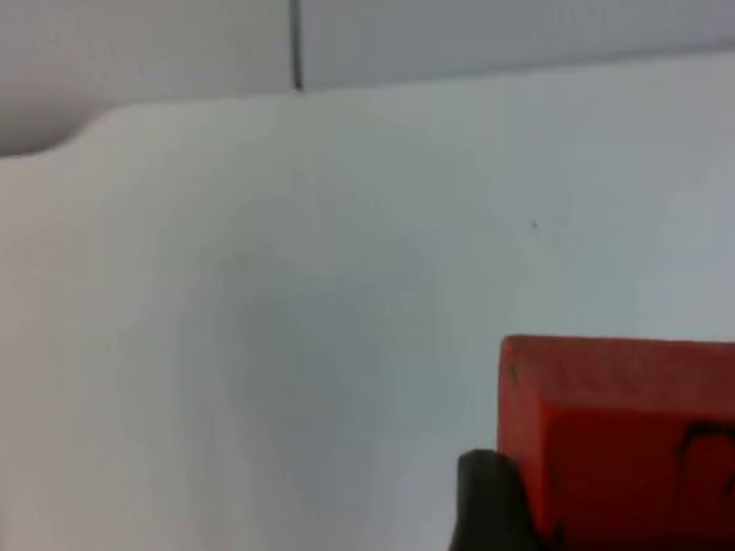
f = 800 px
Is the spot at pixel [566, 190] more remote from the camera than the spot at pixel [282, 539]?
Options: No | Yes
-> Yes
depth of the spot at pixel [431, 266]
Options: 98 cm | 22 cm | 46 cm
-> 46 cm
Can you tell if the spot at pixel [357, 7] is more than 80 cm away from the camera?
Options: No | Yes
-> No
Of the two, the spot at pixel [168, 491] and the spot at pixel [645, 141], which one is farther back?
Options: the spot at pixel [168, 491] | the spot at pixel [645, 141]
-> the spot at pixel [645, 141]
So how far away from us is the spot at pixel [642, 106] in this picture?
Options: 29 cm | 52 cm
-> 52 cm
